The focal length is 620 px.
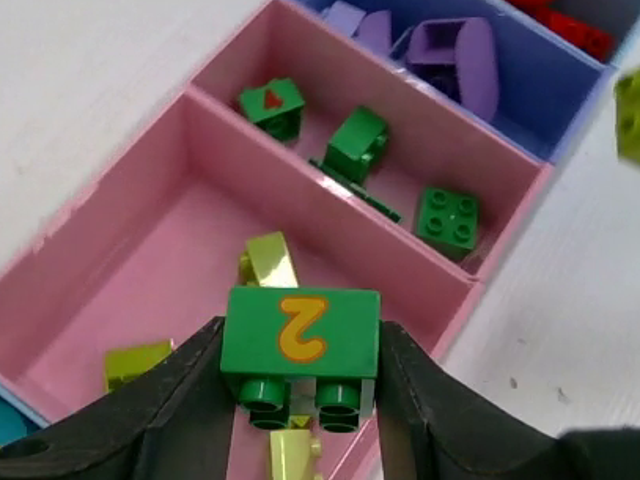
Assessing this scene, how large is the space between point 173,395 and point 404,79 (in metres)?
0.25

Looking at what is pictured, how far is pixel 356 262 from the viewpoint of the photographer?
32.0cm

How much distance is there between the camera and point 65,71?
373 millimetres

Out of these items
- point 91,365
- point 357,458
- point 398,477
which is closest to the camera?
point 398,477

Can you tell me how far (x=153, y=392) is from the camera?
3.79 inches

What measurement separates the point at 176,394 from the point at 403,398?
0.04 metres

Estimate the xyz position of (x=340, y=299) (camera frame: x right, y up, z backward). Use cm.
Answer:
(0.4, -1.2, -12.1)

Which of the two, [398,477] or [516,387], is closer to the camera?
[398,477]

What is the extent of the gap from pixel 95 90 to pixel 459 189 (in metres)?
0.22

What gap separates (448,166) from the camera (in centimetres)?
33.8

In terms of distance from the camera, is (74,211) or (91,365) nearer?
(74,211)

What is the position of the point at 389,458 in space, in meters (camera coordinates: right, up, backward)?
(0.013, -0.042, -0.115)

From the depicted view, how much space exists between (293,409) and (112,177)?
7.11 inches

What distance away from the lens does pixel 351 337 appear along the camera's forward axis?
0.384 feet

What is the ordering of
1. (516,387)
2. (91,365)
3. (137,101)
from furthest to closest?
(137,101), (516,387), (91,365)

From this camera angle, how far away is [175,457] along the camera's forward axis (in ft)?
0.29

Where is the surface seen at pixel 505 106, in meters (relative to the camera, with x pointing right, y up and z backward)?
(0.115, 0.083, -0.383)

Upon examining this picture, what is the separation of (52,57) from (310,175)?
0.20 meters

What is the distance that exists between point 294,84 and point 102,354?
7.26 inches

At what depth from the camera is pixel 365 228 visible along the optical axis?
287 mm

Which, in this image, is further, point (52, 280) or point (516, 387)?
point (516, 387)

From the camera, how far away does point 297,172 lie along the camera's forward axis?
0.28 m

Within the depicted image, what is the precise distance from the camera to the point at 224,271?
33.0cm
